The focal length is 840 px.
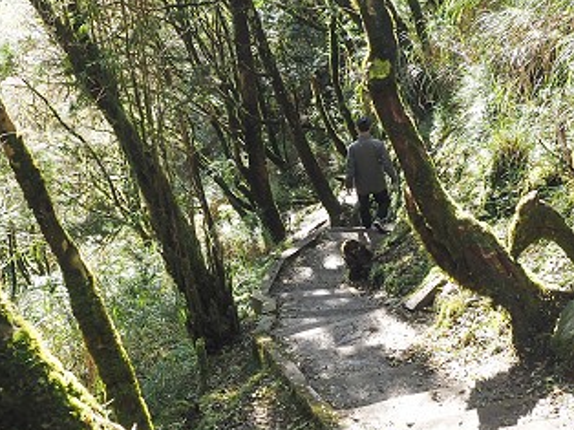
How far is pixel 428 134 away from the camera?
45.4ft

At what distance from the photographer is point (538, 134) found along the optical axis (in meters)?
8.78

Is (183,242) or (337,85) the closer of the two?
(183,242)

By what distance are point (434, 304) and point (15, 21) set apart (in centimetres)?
1512

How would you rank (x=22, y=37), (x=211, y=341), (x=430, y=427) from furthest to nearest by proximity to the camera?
(x=22, y=37) → (x=211, y=341) → (x=430, y=427)

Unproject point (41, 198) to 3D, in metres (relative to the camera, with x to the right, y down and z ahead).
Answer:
(-2.00, -0.13, 6.78)

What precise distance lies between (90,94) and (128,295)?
643 centimetres

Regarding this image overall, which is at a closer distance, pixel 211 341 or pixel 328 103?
pixel 211 341

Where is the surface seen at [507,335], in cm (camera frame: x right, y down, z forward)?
(198, 109, 765)

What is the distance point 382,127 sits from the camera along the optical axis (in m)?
7.57

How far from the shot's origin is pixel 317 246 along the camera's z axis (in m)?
17.8

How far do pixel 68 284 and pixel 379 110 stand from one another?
10.1 feet

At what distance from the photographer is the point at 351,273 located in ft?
42.0

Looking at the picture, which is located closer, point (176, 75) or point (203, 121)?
point (176, 75)

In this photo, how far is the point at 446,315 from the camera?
8846 mm

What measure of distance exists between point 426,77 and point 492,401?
27.3ft

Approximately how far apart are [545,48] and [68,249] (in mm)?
4702

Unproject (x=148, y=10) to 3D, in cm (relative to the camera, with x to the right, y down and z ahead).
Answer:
(-155, -228, 947)

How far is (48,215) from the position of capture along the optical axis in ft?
22.3

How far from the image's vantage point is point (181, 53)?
18.2m

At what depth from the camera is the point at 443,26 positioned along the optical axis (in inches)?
523

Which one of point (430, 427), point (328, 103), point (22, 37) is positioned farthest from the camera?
point (328, 103)

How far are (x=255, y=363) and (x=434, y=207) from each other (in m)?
3.79
